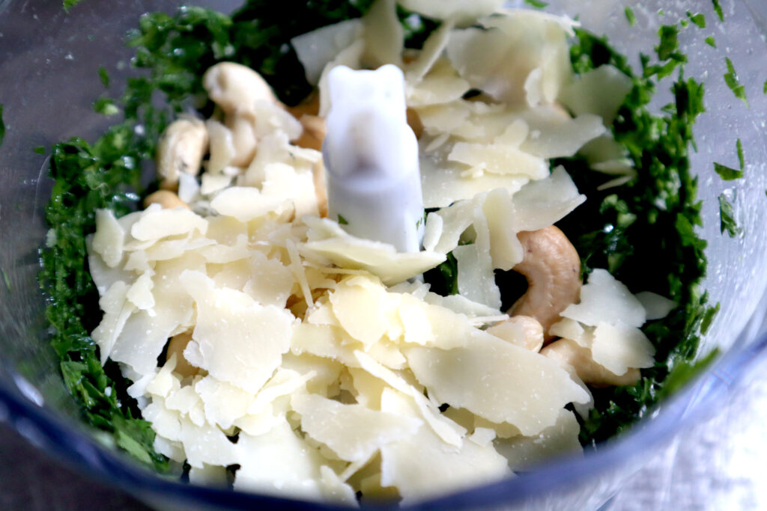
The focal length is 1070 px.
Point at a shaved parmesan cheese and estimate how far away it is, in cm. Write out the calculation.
Position in the image: (496, 381)
Edges: (407, 358), (585, 400)
Size in the image = √((585 - 407)² + (400 - 358)²) = 183 px
Actual size ≈ 3.3 cm
Distance = focal length · actual size / size in the image = 1070 · 3.3 / 183 = 19.3 cm
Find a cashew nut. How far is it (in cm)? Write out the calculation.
Position in the image: (547, 276)
Edges: (545, 339), (551, 225)
Size in the image = √((551 - 545)² + (339 - 225)²) = 114 px
Actual size ≈ 2.2 cm
Distance = focal length · actual size / size in the image = 1070 · 2.2 / 114 = 20.6 cm
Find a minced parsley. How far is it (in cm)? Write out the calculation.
Position in the image: (734, 82)
Edges: (725, 57), (746, 105)
Size in the image = √((746 - 725)² + (105 - 57)²) = 52 px
Actual size ≈ 1.0 cm
Distance = focal length · actual size / size in the image = 1070 · 1.0 / 52 = 20.6 cm
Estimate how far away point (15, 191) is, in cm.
20.7
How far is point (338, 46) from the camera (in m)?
0.24
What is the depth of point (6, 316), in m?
0.19
